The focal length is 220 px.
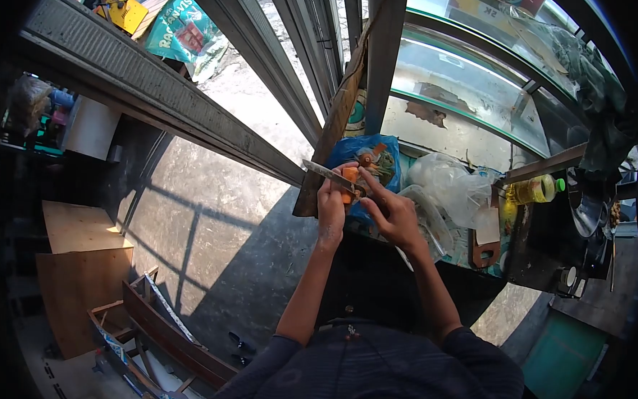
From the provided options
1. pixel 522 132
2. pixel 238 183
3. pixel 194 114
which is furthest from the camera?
pixel 238 183

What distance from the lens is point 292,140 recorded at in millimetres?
1512

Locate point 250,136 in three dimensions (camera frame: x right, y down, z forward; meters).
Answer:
(-0.074, -0.067, 0.223)

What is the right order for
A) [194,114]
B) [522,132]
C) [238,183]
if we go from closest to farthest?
[194,114] → [522,132] → [238,183]

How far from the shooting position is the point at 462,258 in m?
0.557

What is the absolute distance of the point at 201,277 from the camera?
159.5cm

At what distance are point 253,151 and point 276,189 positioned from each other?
130.0cm

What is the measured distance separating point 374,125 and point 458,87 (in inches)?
15.40

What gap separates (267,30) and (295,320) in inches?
16.64

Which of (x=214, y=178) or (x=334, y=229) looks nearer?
(x=334, y=229)

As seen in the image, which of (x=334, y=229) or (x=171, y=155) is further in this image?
(x=171, y=155)

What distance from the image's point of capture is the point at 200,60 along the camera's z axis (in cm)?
170.1

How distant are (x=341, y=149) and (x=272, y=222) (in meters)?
1.108

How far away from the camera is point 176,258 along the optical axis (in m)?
1.625

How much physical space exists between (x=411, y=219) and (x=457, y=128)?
0.438m

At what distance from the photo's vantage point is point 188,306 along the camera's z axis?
1.615 meters

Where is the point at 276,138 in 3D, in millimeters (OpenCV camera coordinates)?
(-305, -441, 1541)

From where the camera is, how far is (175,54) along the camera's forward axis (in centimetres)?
129.8

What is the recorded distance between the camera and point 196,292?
1.609 metres

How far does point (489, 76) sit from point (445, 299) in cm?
58.2

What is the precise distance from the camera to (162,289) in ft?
5.539

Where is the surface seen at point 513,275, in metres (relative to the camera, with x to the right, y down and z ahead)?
(0.684, 0.267, 0.514)
